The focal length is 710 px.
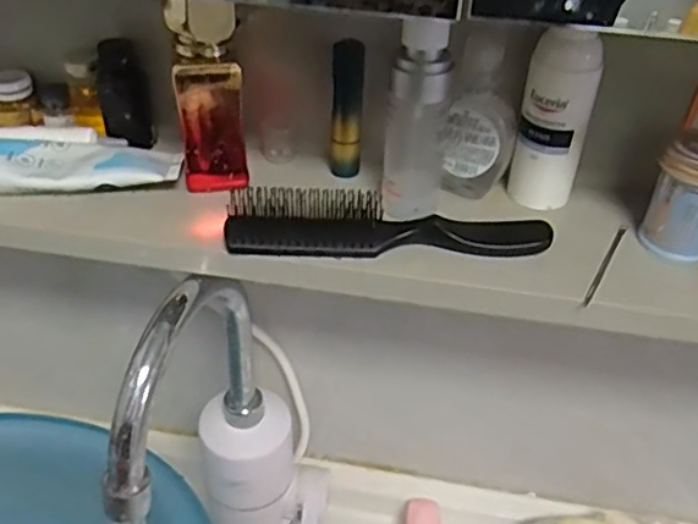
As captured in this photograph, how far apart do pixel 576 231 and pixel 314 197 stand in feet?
0.472

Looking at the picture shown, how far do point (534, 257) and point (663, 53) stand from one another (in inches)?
6.57

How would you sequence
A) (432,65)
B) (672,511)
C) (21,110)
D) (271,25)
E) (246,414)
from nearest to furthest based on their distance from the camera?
(432,65), (271,25), (21,110), (246,414), (672,511)

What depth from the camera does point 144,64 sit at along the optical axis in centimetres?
43.1

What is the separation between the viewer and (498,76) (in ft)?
1.240

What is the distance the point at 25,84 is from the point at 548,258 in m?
0.330

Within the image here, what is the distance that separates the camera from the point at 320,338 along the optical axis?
0.563m

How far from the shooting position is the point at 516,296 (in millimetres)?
354

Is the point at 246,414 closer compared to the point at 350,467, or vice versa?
the point at 246,414

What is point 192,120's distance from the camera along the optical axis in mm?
381

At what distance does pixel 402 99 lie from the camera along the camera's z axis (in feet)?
1.189

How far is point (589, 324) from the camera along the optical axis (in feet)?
1.149

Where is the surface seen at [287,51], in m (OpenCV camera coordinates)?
(-0.035, -0.122, 0.412)

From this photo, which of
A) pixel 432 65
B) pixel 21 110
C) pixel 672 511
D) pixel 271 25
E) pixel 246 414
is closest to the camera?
pixel 432 65

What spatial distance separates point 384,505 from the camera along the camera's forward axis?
0.634 meters

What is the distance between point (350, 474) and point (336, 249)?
0.344m

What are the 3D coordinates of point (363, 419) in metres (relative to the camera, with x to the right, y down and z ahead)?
(0.013, 0.137, 0.618)

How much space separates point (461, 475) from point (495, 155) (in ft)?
1.149

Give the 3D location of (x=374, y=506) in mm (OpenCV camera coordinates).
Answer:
(23, 219, 636)

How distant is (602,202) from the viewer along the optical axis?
41.9cm

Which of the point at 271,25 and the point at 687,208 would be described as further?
the point at 271,25

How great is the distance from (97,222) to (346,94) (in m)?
0.158

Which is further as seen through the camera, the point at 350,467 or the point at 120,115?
the point at 350,467
